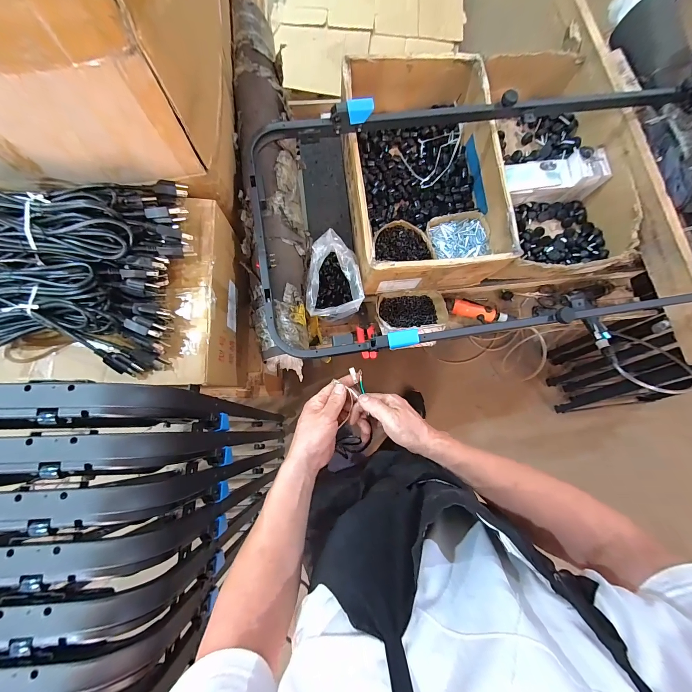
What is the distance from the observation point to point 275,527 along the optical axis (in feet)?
1.356

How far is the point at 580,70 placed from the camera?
849 millimetres

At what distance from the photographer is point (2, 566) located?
1.141ft

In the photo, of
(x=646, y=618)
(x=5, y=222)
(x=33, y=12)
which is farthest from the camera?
(x=5, y=222)

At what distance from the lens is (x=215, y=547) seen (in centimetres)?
55.2

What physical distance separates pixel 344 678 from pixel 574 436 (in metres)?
1.708

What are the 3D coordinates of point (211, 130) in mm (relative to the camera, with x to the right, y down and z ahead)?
(-236, -379, 533)

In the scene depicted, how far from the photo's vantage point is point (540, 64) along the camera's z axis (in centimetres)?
81.3

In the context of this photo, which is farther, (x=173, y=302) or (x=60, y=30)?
(x=173, y=302)

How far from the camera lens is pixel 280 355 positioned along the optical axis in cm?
61.0

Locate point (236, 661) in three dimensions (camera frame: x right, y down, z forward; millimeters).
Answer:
(-99, 288, 277)

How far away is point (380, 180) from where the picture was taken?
84.8 cm

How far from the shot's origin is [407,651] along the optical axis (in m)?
0.223

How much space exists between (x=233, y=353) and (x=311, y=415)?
0.282 m

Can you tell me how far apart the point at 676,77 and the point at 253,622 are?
4.880ft

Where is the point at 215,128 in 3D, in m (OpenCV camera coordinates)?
(-0.234, -0.390, 0.543)

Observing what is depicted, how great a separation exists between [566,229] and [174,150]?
98.6 centimetres

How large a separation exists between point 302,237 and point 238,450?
61.6 cm

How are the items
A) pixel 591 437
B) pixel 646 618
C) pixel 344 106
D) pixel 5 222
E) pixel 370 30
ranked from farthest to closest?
1. pixel 370 30
2. pixel 591 437
3. pixel 344 106
4. pixel 5 222
5. pixel 646 618

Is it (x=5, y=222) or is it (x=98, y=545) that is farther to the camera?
(x=5, y=222)

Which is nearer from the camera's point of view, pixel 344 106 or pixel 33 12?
pixel 33 12

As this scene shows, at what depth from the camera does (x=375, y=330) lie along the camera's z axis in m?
0.810

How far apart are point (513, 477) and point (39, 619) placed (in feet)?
1.946
